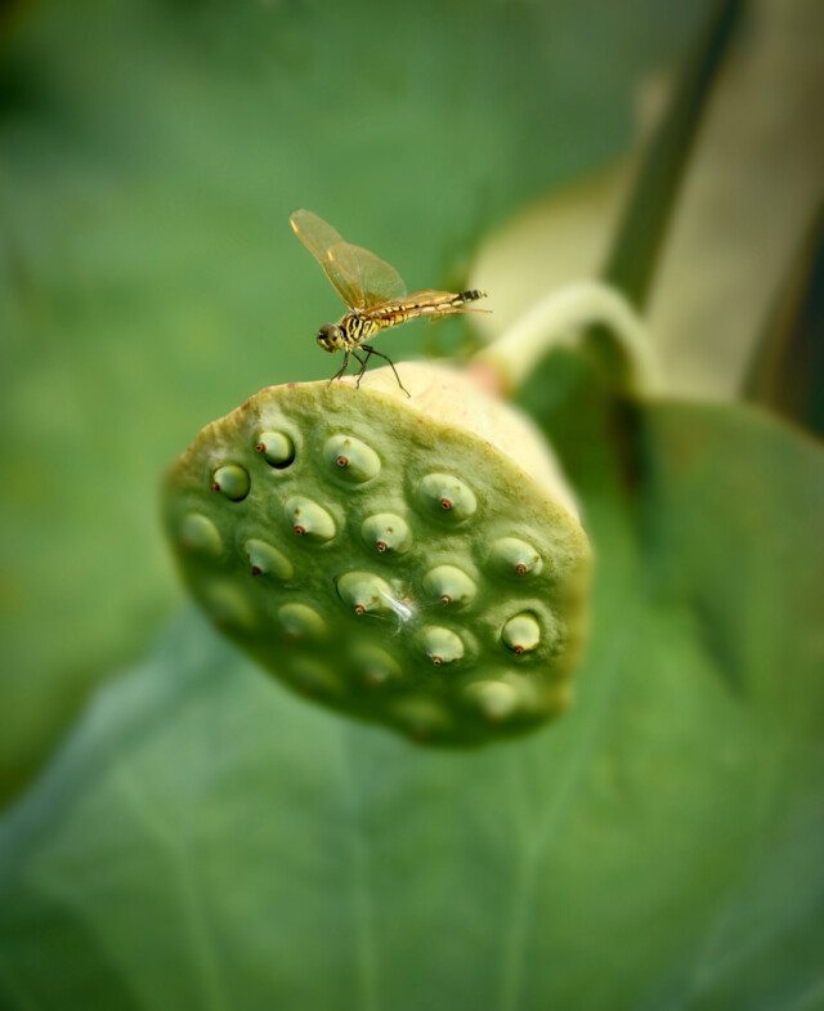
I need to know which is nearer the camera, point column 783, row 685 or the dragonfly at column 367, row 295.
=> The dragonfly at column 367, row 295, by the look of it.
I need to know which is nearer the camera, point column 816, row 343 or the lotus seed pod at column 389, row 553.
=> The lotus seed pod at column 389, row 553, by the look of it.
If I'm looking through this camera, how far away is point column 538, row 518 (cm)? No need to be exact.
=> Around 32 cm.
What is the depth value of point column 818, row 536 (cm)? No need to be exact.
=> Point column 818, row 536 sits about 43 cm away.
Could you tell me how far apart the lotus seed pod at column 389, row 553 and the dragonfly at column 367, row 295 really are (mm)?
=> My estimate is 55 mm.
